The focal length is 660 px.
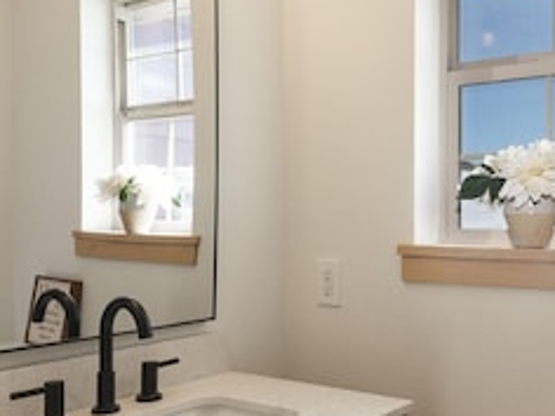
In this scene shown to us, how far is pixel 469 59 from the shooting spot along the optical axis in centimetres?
172

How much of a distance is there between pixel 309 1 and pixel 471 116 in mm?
568

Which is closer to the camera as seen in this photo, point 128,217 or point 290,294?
point 128,217

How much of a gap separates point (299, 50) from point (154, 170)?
0.57 meters

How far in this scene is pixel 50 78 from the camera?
1492mm

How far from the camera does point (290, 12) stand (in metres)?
1.94

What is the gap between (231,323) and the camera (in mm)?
1818

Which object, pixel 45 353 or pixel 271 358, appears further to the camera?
pixel 271 358

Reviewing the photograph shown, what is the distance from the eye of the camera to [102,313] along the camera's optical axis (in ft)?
4.90

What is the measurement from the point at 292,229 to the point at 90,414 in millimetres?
743

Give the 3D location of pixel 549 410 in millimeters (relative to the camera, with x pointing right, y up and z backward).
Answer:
(615, -458, -1406)

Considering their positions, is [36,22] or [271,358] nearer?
[36,22]

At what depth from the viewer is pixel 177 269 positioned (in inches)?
66.1

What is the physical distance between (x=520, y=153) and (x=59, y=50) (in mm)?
1015

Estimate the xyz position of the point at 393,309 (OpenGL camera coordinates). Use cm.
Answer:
(31, -26, -169)

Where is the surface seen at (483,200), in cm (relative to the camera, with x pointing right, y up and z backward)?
(52, 2, -161)

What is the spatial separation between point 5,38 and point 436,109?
990 mm

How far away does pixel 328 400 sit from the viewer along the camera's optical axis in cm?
147

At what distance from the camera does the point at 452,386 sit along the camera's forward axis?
1575 mm

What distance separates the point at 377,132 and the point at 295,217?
0.37 meters

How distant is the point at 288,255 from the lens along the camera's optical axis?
6.40 ft
